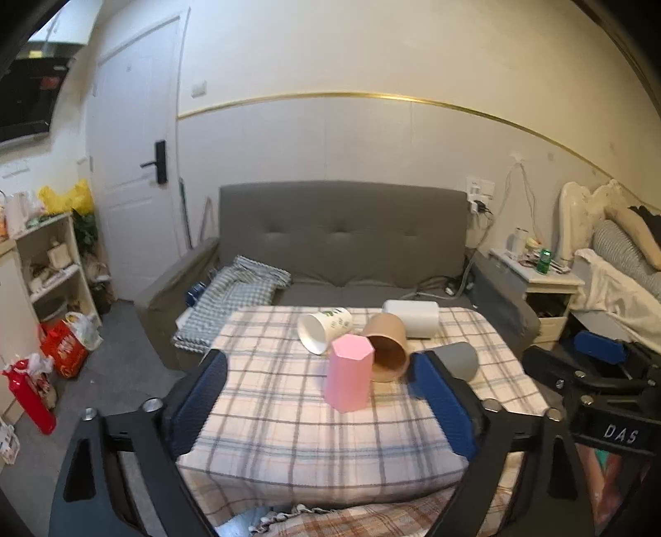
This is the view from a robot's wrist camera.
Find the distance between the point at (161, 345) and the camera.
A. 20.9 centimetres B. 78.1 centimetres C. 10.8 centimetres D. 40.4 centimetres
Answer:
B
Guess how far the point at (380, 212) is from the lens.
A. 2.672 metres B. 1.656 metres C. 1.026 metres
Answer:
C
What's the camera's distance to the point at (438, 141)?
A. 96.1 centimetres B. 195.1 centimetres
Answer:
A
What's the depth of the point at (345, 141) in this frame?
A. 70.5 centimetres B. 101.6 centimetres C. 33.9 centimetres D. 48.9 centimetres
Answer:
B
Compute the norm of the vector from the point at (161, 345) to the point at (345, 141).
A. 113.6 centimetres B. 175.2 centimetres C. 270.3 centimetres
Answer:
A
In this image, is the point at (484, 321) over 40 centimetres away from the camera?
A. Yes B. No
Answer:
A
